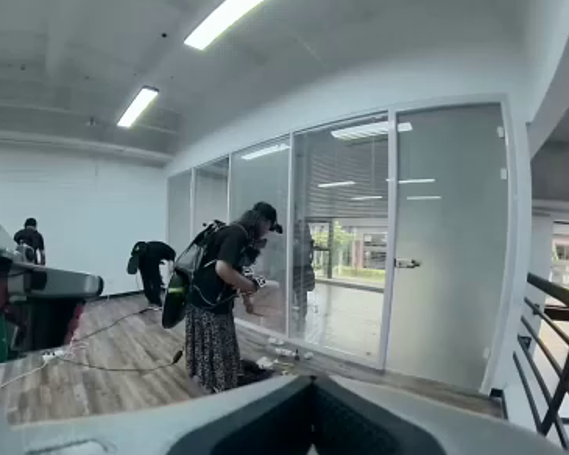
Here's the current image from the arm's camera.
Tell me how far it is between the door @ (446, 248) and point (203, 116). Measure in m. Digits only.
Answer: 3.92
What's the depth of the door @ (446, 248) in this frame (m)? Digits only.
Answer: 1.51
Distance from camera to point (359, 320) minus distance to point (482, 287): what is it (m)? Digits only.
Answer: 0.63
I want to know how far point (325, 268) is from the camera. Measure in m. Digits only.
Answer: 2.19
In this picture, how far from the camera is point (151, 357) (m)? Digits only.
Answer: 1.99
What is the distance between the camera and point (200, 137) (m)? Digits only.
Answer: 3.72
